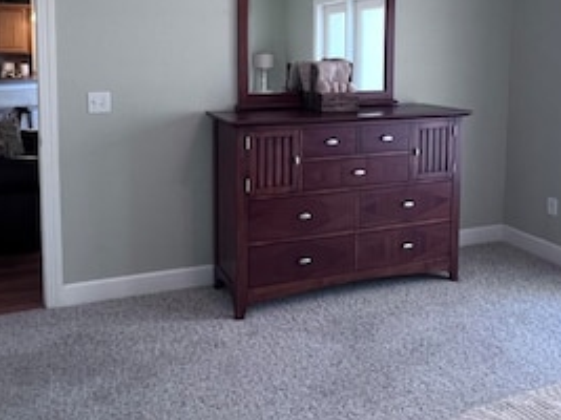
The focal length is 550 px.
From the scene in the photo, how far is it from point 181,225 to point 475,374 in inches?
67.3

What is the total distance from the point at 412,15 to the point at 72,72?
7.28 ft

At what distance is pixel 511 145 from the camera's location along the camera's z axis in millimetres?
4082

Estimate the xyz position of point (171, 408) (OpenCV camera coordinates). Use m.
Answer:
(-0.44, 0.74, 2.36)

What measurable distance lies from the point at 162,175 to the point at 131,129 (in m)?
0.33

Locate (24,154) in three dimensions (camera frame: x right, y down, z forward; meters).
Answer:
(-2.09, -0.48, 4.36)

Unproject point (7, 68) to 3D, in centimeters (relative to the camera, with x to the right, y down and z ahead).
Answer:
(-406, -212, 771)

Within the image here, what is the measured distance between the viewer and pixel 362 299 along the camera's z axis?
3341mm

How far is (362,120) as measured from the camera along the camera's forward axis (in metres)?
3.05

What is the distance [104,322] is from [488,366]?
187 cm

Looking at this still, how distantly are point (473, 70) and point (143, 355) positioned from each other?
112 inches

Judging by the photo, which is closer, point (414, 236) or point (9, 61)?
point (414, 236)

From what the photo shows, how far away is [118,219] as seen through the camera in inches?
125

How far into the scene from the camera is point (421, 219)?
11.2ft

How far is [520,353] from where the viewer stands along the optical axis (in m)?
2.81

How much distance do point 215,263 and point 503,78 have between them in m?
2.45

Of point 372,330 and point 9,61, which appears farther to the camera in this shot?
point 9,61

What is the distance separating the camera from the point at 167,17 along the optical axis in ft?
9.73

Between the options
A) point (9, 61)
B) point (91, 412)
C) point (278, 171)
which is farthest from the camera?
point (9, 61)

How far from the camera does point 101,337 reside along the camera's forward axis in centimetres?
286

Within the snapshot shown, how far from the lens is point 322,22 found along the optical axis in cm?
331

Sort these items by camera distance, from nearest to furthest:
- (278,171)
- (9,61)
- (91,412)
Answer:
(91,412) < (278,171) < (9,61)

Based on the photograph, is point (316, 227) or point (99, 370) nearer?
point (99, 370)
